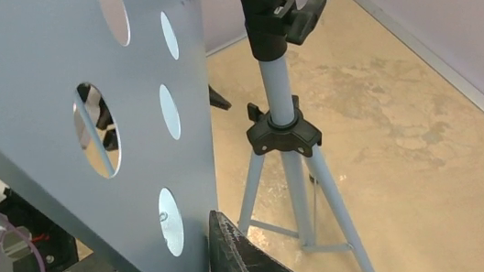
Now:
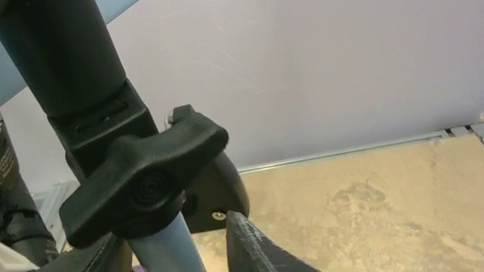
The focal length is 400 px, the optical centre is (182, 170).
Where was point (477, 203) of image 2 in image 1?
[356, 40]
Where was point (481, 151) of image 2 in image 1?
[351, 4]
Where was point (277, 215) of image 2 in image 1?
[227, 90]
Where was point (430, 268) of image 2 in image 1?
[339, 90]
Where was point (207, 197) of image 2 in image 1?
hidden
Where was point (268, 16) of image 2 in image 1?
out of view
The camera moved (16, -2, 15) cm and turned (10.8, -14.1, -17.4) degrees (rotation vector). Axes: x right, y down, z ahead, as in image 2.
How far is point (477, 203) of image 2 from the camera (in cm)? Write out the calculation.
Same point in image 1: (356, 40)
Lens distortion: small
With the camera's turn undone = (356, 40) rotated by (-10.8, 14.1, 17.4) degrees = (506, 185)
Parallax in x = 506 − 477 = 29 px
Pixels from centre = 506 − 182 = 324 px
Depth = (focal length × move right − pixels from centre × move ahead) ÷ parallax = (400 × 16 − 324 × 15) ÷ 29 = (6400 − 4860) ÷ 29 = 1540 ÷ 29 = 53.1 cm
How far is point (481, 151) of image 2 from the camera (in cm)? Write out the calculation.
Same point in image 1: (351, 4)
Lens distortion: small
With the camera's turn undone = (351, 4) rotated by (-10.8, 14.1, 17.4) degrees = (507, 146)
Parallax in x = 507 − 481 = 26 px
Pixels from centre = 507 − 182 = 325 px
Depth = (focal length × move right − pixels from centre × move ahead) ÷ parallax = (400 × 16 − 325 × 15) ÷ 26 = (6400 − 4875) ÷ 26 = 1525 ÷ 26 = 58.7 cm
